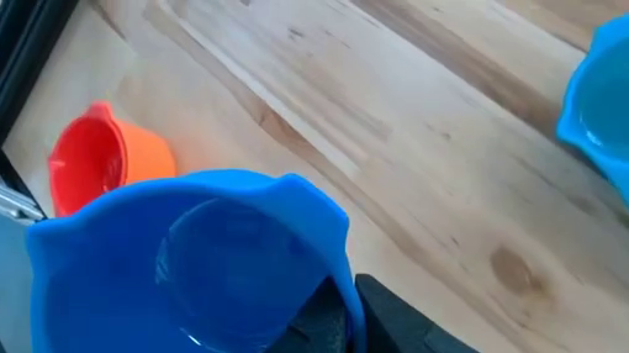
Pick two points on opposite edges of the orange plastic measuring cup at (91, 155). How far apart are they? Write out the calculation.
True size ≈ 8.3 cm
Endpoints: (50, 171), (152, 132)
Size in the image = √((152 − 50)² + (171 − 132)²) = 109 px
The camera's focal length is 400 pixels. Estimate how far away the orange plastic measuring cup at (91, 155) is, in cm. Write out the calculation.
Distance = focal length × true size ÷ size in the image = 400 × 8.3 ÷ 109 = 30.5 cm
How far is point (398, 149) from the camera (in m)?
0.248
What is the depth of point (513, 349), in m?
0.217
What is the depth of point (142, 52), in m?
0.346
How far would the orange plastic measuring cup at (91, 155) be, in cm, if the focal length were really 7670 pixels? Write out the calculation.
Distance = focal length × true size ÷ size in the image = 7670 × 8.3 ÷ 109 = 584.0 cm
